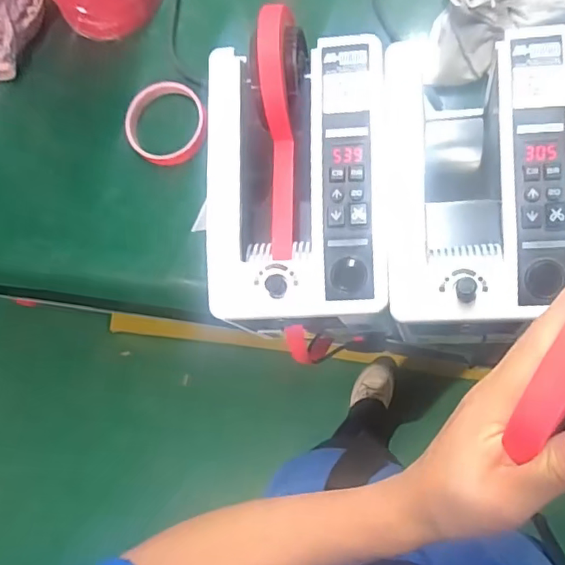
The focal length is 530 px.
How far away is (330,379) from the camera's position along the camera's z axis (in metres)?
1.70

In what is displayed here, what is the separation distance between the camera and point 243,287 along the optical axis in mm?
392

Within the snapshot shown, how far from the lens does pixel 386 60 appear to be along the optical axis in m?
0.40

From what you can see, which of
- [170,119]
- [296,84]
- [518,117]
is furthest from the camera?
[170,119]

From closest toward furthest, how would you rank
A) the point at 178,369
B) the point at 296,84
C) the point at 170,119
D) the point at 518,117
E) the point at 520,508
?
1. the point at 520,508
2. the point at 518,117
3. the point at 296,84
4. the point at 170,119
5. the point at 178,369

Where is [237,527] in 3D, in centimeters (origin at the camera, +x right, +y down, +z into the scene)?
(-2.4, 13.2, 27.6)

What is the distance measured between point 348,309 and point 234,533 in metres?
0.17

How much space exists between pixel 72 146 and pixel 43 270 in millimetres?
136

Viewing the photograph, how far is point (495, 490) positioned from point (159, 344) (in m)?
1.38

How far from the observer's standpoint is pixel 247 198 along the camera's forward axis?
0.42 metres

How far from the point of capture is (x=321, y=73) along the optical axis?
40.7 centimetres

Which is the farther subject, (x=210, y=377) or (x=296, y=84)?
(x=210, y=377)

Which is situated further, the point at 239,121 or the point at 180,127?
the point at 180,127

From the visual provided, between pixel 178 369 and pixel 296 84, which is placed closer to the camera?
pixel 296 84

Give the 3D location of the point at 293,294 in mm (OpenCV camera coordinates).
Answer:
(9, 10, 384)

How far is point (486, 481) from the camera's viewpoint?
7.72 inches

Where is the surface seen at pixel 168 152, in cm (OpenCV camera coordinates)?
(-11.5, -13.3, 58.8)

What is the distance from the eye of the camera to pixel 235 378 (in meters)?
1.63

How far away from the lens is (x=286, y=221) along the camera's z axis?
0.41 m

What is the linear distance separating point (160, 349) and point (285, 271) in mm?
1190

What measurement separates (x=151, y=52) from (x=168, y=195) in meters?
0.16

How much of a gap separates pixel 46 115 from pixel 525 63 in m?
0.49

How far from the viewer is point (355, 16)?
0.56 m
